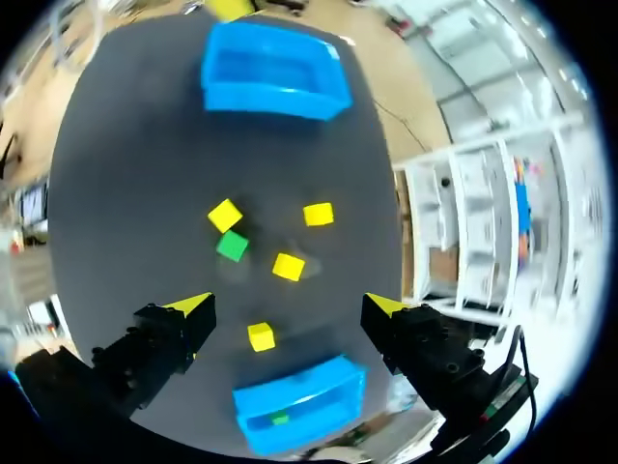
**Question:** Is the yellow cube @ [224, 217]'s width under 2.2 cm?
**Answer:** no

**Question:** How broad is the small green cube @ [233, 246]? Round it.
**Answer:** 3 cm

**Question:** distance from camera to the yellow cube @ [224, 217]? Round it.
**Answer:** 24 cm

**Question:** Tell me the distance from the viewpoint to the small green cube @ [233, 246]. Round it.
**Answer:** 24 cm

